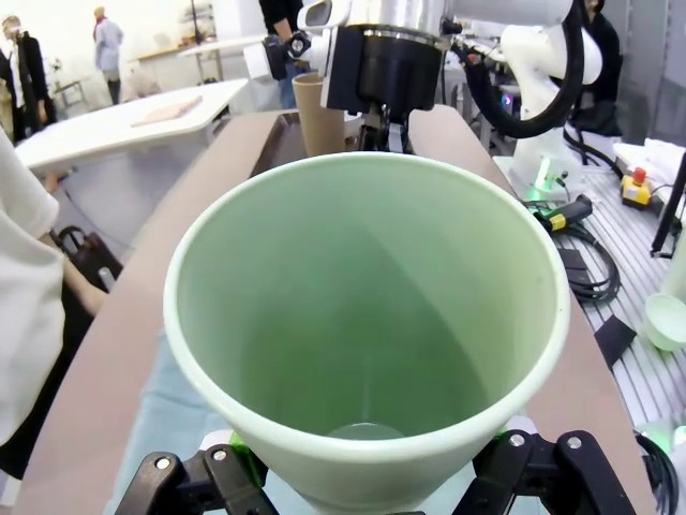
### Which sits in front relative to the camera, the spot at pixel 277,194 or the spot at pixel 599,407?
spot at pixel 277,194

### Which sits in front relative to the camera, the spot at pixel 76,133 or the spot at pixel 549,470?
spot at pixel 549,470

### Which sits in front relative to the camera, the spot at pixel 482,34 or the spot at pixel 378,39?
spot at pixel 378,39

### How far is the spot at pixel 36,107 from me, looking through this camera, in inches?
93.5

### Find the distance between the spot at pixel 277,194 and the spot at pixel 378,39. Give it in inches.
7.5

